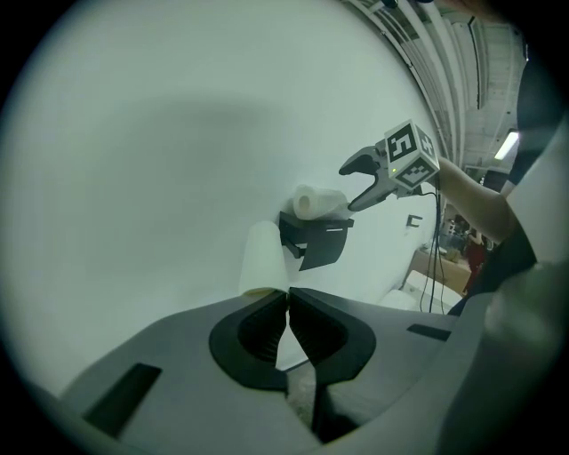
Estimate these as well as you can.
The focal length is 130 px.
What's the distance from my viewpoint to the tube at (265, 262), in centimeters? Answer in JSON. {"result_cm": 11.5}
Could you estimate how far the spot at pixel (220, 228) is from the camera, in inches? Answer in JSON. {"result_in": 10.7}
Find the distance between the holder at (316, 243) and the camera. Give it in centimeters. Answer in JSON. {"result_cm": 29.3}
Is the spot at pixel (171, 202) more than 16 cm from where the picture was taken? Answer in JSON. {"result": true}
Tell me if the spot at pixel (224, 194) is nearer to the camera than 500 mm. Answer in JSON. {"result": true}
